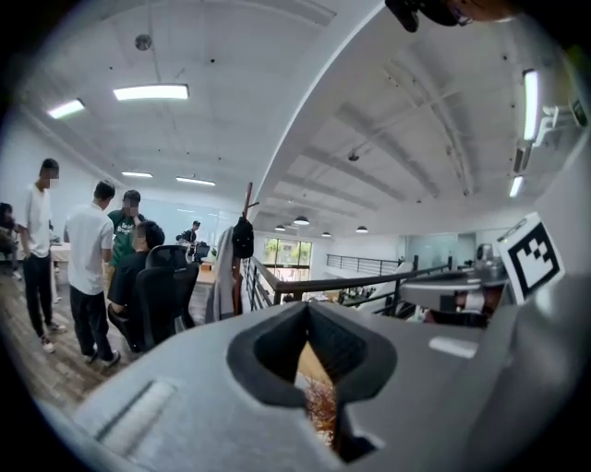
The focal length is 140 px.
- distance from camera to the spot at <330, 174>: 3.89 m.
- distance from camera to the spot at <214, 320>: 0.77 m.
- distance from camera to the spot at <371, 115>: 1.74 m.
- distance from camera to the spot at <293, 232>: 6.77 m.
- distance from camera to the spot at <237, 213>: 4.69 m.
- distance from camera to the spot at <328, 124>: 2.20 m.
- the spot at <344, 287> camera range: 1.06 m.
